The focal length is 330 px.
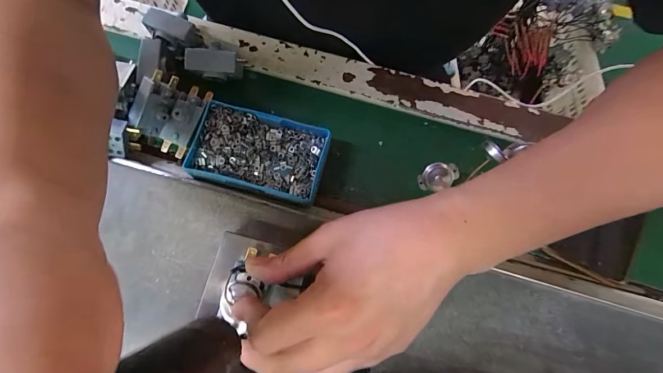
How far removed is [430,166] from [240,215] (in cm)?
17.1

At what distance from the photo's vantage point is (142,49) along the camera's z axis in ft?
0.980

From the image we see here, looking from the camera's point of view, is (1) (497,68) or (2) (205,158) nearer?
(2) (205,158)

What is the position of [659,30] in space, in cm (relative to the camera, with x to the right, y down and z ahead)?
(18.3, -8.8, 18.3)

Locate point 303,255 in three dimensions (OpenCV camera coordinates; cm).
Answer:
(-1.7, 4.2, 19.9)

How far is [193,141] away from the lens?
28.7 centimetres

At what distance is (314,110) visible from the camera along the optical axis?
15.13 inches

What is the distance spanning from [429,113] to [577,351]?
225mm

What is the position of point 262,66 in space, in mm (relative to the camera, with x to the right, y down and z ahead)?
(-69, -119, 324)

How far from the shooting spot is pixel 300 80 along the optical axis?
0.323 metres

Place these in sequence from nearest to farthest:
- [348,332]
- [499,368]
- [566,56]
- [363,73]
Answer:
[348,332] < [499,368] < [363,73] < [566,56]

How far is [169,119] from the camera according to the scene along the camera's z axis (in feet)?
0.949

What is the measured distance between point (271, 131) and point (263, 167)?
3.4 centimetres

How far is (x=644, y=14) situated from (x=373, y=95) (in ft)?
0.626

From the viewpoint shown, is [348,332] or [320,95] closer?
[348,332]

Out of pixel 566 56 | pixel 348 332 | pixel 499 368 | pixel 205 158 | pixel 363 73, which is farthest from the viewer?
pixel 566 56

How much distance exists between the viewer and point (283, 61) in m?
0.325

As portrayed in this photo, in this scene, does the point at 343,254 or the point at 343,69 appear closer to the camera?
the point at 343,254

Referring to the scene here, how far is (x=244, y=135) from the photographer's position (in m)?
0.300

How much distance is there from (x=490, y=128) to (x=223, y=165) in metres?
0.251

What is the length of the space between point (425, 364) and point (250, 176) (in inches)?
8.26

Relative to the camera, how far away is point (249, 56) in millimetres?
327

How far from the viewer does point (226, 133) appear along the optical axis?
296mm
